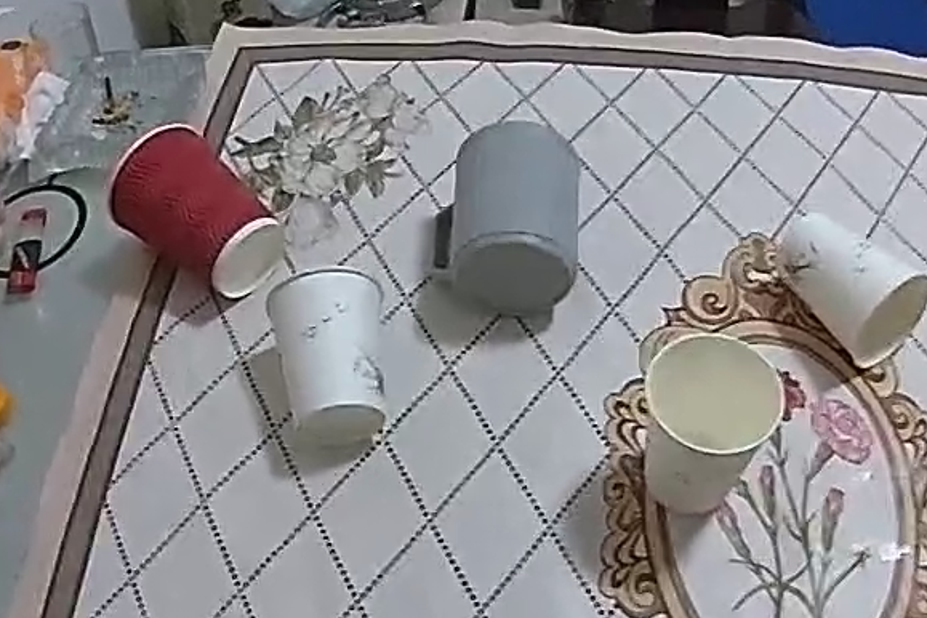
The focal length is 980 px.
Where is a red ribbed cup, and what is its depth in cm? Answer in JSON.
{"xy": [194, 208], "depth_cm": 62.7}
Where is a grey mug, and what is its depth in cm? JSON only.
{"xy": [514, 212], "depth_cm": 58.8}
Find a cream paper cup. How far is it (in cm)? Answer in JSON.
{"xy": [706, 425], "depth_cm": 49.0}
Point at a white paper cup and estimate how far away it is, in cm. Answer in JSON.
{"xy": [858, 284], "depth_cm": 56.2}
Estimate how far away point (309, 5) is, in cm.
132.0
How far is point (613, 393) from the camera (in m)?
0.601
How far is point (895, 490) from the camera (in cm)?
54.7
